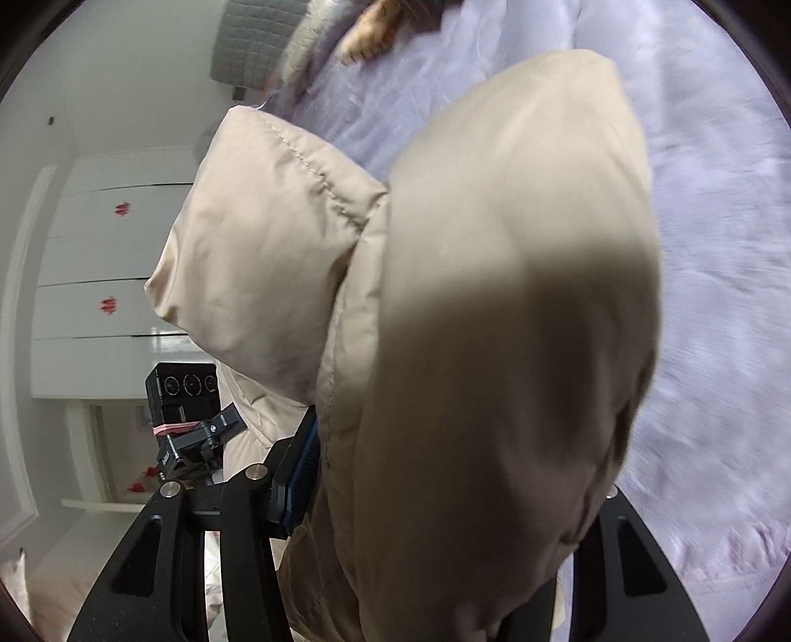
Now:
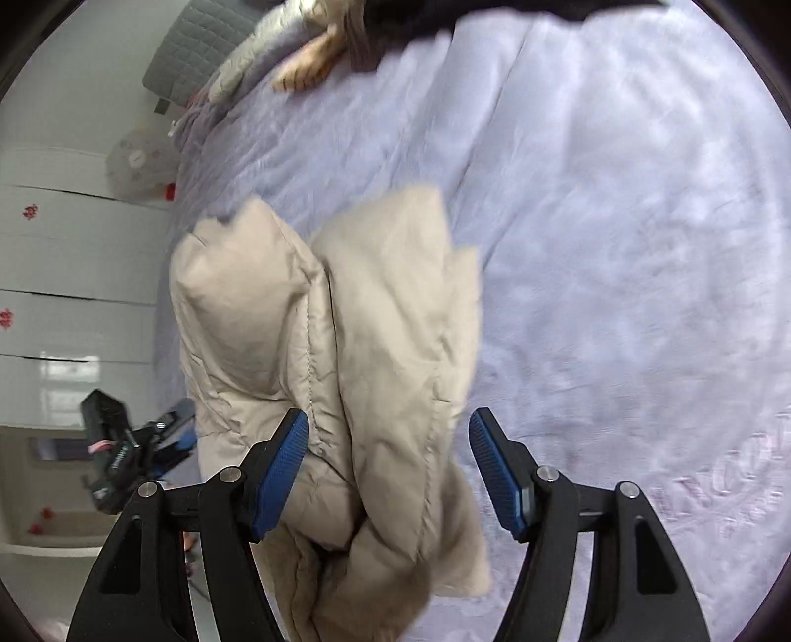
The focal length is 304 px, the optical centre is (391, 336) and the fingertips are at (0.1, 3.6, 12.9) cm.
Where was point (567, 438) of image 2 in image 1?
[663, 457]
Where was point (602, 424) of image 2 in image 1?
[701, 449]
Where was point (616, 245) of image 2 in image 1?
[733, 223]
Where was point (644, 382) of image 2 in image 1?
[751, 404]
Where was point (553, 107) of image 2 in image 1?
[637, 46]
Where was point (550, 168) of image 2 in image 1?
[651, 120]
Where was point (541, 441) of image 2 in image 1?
[637, 455]
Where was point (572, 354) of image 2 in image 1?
[682, 357]
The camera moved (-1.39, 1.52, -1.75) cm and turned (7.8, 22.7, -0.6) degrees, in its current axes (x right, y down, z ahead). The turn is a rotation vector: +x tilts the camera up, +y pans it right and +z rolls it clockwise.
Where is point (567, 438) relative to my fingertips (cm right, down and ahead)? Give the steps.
In image 1: (663, 457)
Lens distortion: too large to triangulate
Depth ≈ 13.5 cm
Right of the camera ≈ 9.3 cm
Down from the camera ≈ 5.4 cm
From the fingertips = (right, down, depth) - fingertips = (9.3, 5.4, 13.5) - (0.1, 3.6, 12.9) = (9.2, 1.8, 0.6) cm
Is that point where the fingertips would close? no
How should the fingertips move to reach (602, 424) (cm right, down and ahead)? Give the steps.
In image 1: (701, 449)
Lens distortion: too large to triangulate
Depth ≈ 12.5 cm
Right of the camera ≈ 10.9 cm
Down from the camera ≈ 4.6 cm
From the fingertips = (right, down, depth) - fingertips = (10.9, 4.6, 12.5) - (0.1, 3.6, 12.9) = (10.8, 1.0, -0.4) cm
Is that point where the fingertips would close? no
